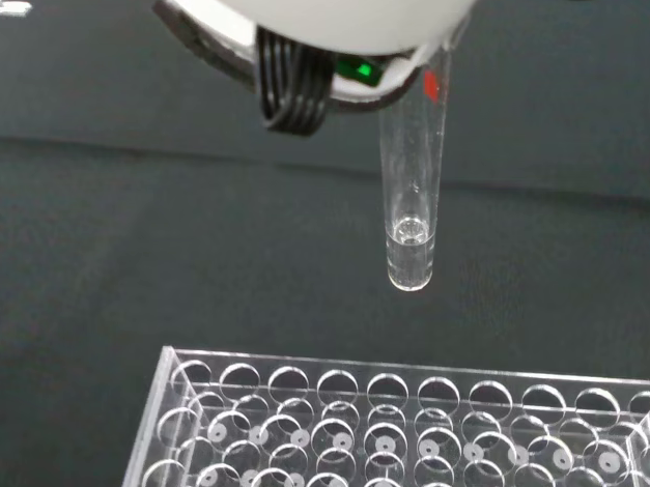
Is the rack at (408, 425) less than 20 inches out from the lens?
Yes.
Of the spot at pixel (9, 34) and the spot at pixel (590, 126), which is a longer way from the camera?
spot at pixel (9, 34)
closer to camera: the spot at pixel (342, 230) or the spot at pixel (22, 144)?
spot at pixel (342, 230)
Judging by depth only, is the spot at pixel (562, 367) nearer to the viewer than the spot at pixel (201, 195)?
Yes.
What is the depth value of the spot at pixel (77, 457)? Give it in inches. Just the number.
14
